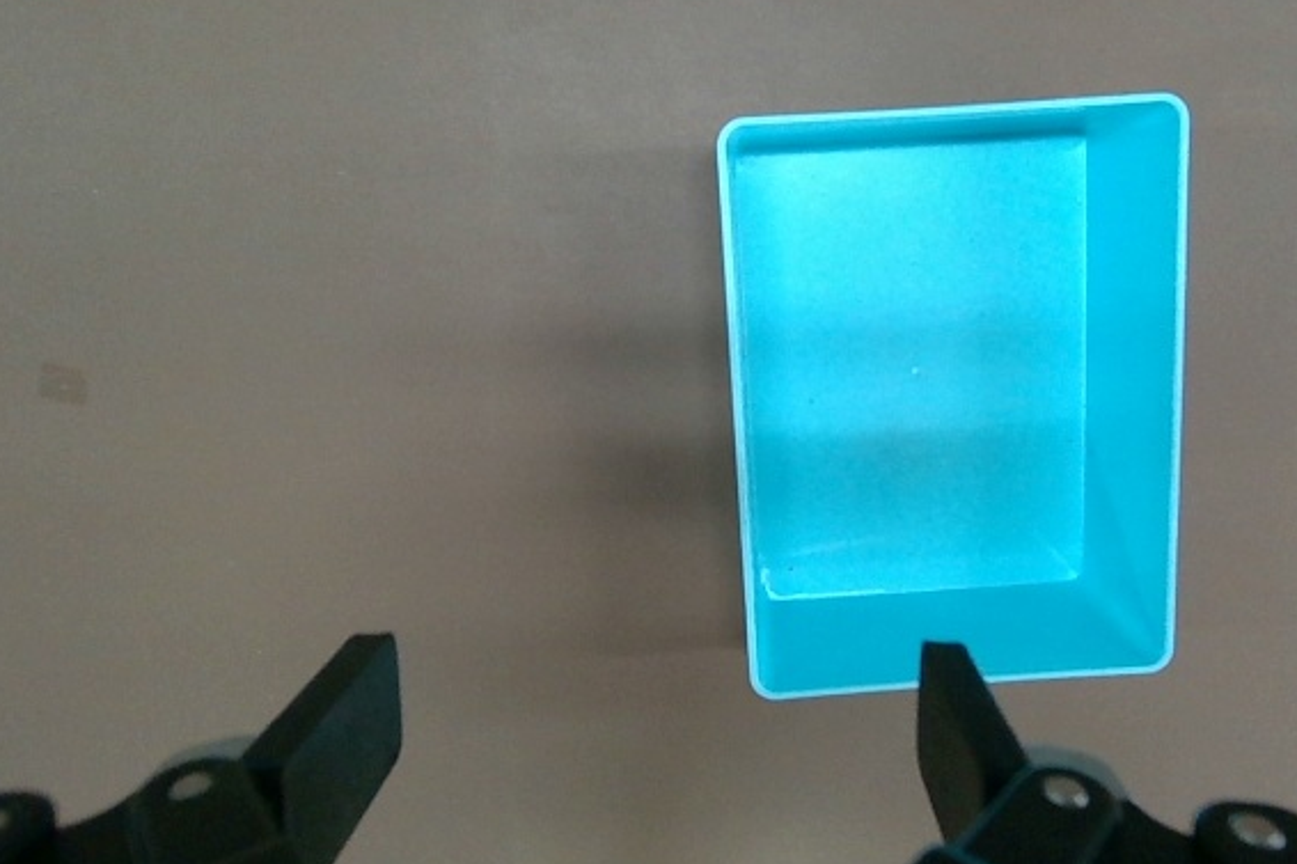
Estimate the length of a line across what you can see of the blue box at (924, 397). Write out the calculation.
Real size ≈ 25.9 cm
Edge pixels: (735, 409), (1181, 382)
Size in pixels = √((1181 - 735)² + (409 - 382)²) = 447 px
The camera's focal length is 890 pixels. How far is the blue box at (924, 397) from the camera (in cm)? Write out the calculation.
Distance from the camera = focal length · real size / size in pixels = 890 · 25.9 / 447 = 51.6 cm
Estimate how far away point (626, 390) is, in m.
0.567
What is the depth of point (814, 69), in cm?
53.5
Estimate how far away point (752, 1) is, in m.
0.528
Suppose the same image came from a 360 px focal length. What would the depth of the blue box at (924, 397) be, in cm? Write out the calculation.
Distance from the camera = focal length · real size / size in pixels = 360 · 25.9 / 447 = 20.9 cm
